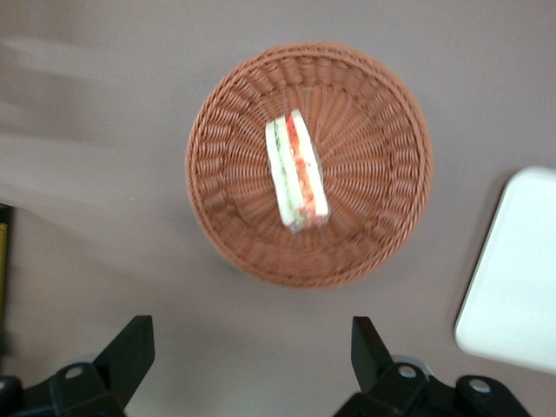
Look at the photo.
Query: Tell me whether the hand should shift up or down, as the wrist camera sees it, to point at the wide reddish-brown basket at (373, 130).
Result: Up
Query: sideways and vertical correction to aim the gripper at the sandwich in centimeters?
Result: Right: 3.2 centimetres and up: 6.5 centimetres
Query: Could you tell me how far to the left or right the wide reddish-brown basket is from the fingers in centimeters?
Result: Right: 13.2 centimetres
Query: Approach-axis distance from fingertips to the sandwich, please. (in centimeters)
Result: 21.0 centimetres
